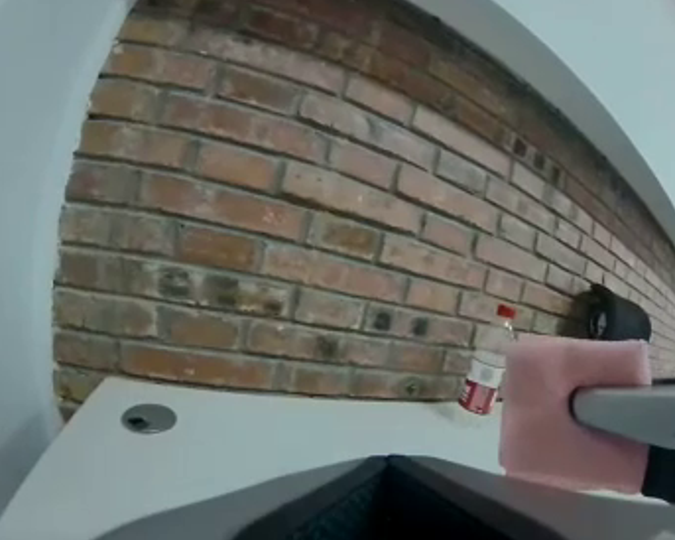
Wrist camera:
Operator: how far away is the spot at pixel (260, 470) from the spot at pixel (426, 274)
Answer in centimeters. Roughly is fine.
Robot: Around 39 centimeters.
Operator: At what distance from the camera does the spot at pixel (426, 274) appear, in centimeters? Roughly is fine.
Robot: Around 51 centimeters.
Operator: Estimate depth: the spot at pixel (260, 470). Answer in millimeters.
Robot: Around 272 millimeters.
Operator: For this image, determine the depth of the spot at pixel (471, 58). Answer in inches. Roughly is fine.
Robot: Around 19 inches.
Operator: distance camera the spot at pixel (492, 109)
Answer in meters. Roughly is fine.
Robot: Around 0.52 meters.
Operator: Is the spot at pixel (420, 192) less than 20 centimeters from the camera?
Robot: No.
